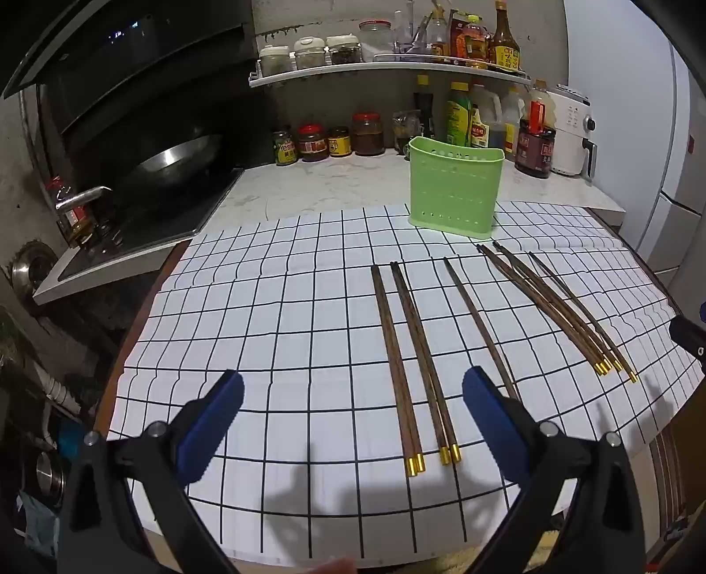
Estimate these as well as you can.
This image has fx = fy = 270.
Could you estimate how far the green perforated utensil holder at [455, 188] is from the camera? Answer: 14.1 inches.
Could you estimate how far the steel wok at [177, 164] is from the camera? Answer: 20.0 inches.
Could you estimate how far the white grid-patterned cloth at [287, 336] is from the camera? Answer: 11.5 inches.
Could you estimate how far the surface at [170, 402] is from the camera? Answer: 9.2 inches.
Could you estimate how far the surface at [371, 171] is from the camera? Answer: 25.3 inches.
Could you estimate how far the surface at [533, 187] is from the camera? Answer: 21.6 inches.
